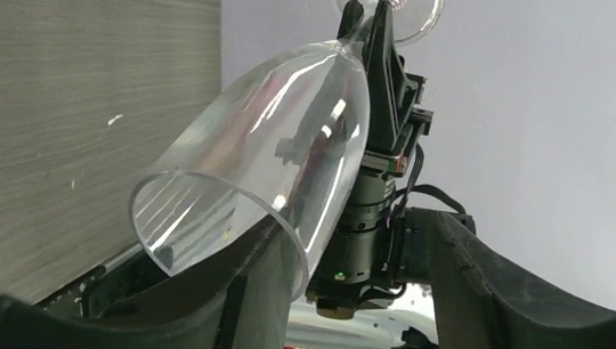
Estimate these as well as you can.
Input: What's the camera's distance to the spot at x=47, y=257?
Output: Roughly 0.492 m.
Input: In terms of distance to the camera, which is greater: the spot at x=100, y=249 or the spot at x=210, y=29?
Output: The spot at x=210, y=29.
Input: Need depth of the spot at x=592, y=6 from the camera.
Output: Roughly 0.696 m.
Input: Which object has the greater depth, the spot at x=437, y=100 or the spot at x=293, y=197?
Output: The spot at x=437, y=100.
Input: Let me check the distance from the spot at x=47, y=257 to the spot at x=437, y=100.
Output: Roughly 0.573 m.
Input: Distance between the spot at x=592, y=6 and the spot at x=78, y=152 please
Output: Roughly 0.725 m.
